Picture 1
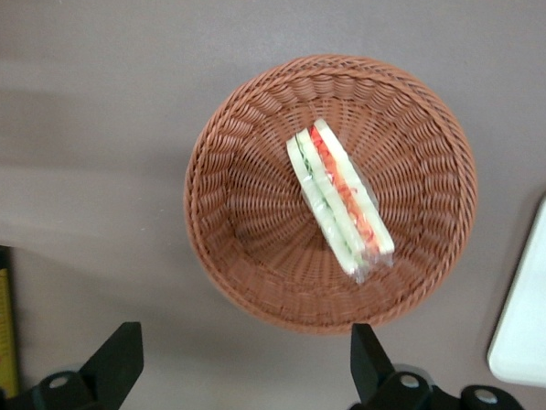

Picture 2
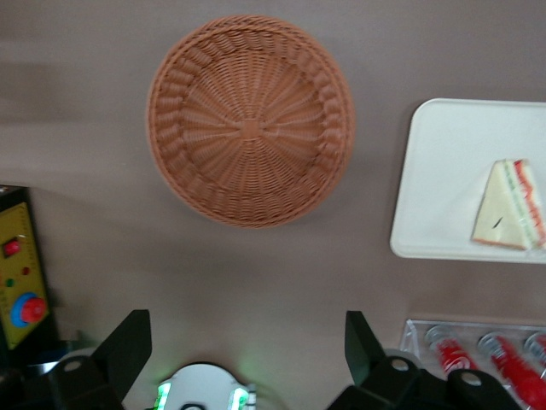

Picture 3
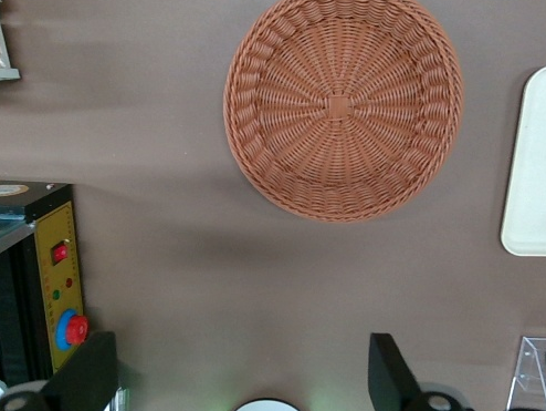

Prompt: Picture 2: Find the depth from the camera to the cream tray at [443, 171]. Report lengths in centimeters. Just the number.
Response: 53.2

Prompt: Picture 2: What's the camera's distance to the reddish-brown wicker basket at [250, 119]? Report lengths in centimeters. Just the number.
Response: 50.0

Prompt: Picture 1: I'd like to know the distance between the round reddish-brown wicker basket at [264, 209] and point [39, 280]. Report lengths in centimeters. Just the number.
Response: 31.7

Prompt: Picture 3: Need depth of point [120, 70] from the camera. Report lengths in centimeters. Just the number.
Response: 58.2

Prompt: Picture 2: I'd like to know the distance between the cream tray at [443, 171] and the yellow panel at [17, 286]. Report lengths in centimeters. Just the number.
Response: 73.0

